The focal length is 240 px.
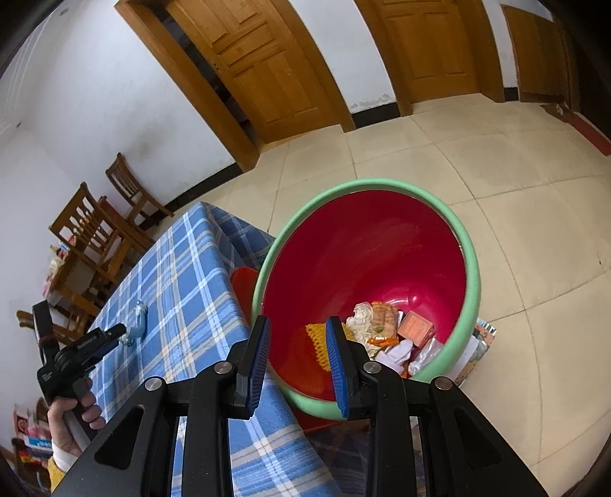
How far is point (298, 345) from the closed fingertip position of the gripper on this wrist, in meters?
0.19

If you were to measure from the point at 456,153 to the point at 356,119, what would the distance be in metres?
0.78

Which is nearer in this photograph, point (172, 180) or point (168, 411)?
point (168, 411)

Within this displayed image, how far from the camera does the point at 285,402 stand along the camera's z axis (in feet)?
0.50

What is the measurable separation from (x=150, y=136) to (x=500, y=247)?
7.948 feet

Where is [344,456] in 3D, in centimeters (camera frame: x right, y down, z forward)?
(4.6, 20.2, 18.1)

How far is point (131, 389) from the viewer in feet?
0.75

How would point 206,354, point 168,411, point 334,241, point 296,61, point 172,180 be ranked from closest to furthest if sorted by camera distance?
point 168,411 < point 206,354 < point 334,241 < point 296,61 < point 172,180

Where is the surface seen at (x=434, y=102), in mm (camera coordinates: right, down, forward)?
(1045, -1240, 1299)

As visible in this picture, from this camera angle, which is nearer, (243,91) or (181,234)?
(181,234)

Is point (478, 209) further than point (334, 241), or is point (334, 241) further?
point (478, 209)

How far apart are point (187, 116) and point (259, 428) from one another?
6.497 ft

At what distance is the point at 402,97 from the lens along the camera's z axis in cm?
123.4

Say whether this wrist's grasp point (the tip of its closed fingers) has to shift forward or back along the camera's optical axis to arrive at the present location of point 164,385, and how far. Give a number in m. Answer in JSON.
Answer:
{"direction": "back", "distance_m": 0.066}

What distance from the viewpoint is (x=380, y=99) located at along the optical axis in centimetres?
128.3

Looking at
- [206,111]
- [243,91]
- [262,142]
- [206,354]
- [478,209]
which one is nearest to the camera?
[206,354]

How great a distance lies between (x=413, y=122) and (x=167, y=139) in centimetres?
190.7

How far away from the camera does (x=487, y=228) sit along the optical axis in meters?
0.66

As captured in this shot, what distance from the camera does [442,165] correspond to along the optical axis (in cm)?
93.3

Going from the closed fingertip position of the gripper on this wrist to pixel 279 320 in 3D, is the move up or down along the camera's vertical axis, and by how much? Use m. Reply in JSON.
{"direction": "down", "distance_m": 0.039}

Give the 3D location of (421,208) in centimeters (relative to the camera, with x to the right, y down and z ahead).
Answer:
(12.5, -5.5, 21.7)

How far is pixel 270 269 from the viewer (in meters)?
0.29

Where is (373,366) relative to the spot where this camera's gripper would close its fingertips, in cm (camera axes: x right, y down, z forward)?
(2.6, 0.2, -5.1)

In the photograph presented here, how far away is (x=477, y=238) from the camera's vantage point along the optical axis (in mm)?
667

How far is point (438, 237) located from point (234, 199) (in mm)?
1626

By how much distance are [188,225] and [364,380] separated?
1.357 feet

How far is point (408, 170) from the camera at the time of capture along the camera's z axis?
101.9 cm
